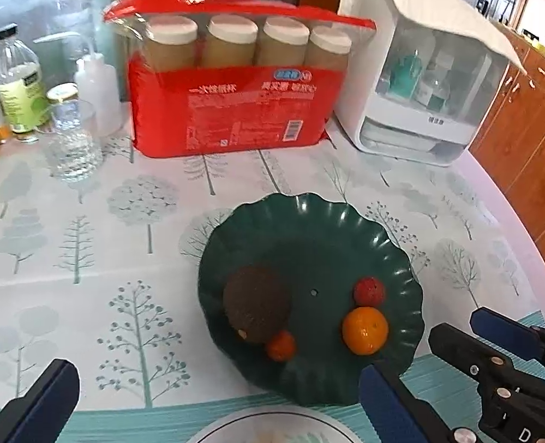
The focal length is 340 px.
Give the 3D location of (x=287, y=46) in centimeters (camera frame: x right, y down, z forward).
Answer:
(2.6, -21.0, 36.4)

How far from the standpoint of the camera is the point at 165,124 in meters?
0.388

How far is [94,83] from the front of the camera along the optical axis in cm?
39.2

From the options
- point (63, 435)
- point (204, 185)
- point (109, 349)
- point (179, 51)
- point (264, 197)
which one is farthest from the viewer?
point (204, 185)

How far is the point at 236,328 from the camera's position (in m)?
0.261

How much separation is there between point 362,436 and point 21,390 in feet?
1.052

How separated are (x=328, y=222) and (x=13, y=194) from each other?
413mm

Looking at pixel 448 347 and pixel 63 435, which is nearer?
pixel 448 347

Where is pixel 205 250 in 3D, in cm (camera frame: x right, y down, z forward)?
(-6.5, 2.8, 32.3)

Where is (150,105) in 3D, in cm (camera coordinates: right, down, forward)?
(-13.7, -14.0, 36.0)

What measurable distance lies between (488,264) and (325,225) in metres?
0.288

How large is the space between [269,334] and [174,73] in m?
0.282

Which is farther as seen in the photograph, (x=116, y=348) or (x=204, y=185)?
(x=204, y=185)

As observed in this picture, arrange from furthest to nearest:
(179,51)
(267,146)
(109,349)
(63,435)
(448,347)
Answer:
1. (267,146)
2. (179,51)
3. (109,349)
4. (63,435)
5. (448,347)

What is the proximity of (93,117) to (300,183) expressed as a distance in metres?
0.289

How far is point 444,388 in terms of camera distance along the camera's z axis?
11.94 inches

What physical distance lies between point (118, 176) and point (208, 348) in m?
0.258

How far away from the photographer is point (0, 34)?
29.9 cm

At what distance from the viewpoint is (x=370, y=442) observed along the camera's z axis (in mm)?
254

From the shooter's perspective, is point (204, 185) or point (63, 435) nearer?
point (63, 435)

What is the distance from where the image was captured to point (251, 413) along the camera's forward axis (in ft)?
0.830

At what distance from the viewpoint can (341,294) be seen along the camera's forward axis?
34.4 cm

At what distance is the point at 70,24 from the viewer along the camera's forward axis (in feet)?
1.364
